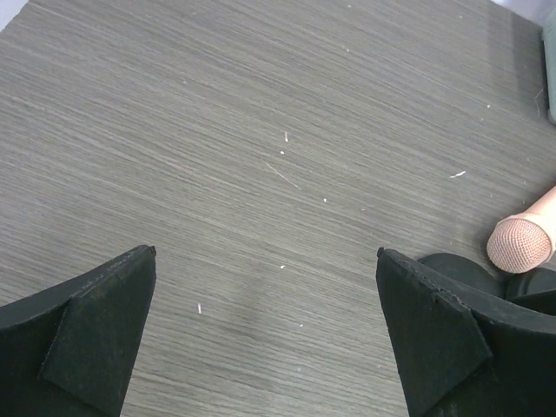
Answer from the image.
**Question:** If I'm looking through this camera, how far away is the spot at (51, 159)?
(A) 26.8 cm
(B) 13.3 cm
(C) 9.3 cm
(D) 18.9 cm
**Answer:** A

**Question:** What's the z-distance of the spot at (326, 211) from the camera?
(A) 32.2 cm
(B) 56.6 cm
**Answer:** A

**Question:** Estimate depth: the spot at (177, 302).
(A) 16.4 cm
(B) 10.4 cm
(C) 25.8 cm
(D) 40.6 cm
**Answer:** C

**Question:** Is the spot at (546, 284) or the spot at (430, 77) the nearer one?
(A) the spot at (546, 284)
(B) the spot at (430, 77)
**Answer:** A

**Question:** Check whether the distance from the camera to the spot at (36, 246) is below 30 cm.
(A) Yes
(B) No
**Answer:** A

**Question:** distance camera the spot at (529, 139)
(A) 72.8 cm
(B) 44.7 cm
**Answer:** B

**Question:** If I drew a straight line from the spot at (326, 211) to the spot at (546, 284), how long would it be?
(A) 29.2 cm
(B) 41.2 cm
(C) 14.7 cm
(D) 20.7 cm
**Answer:** D

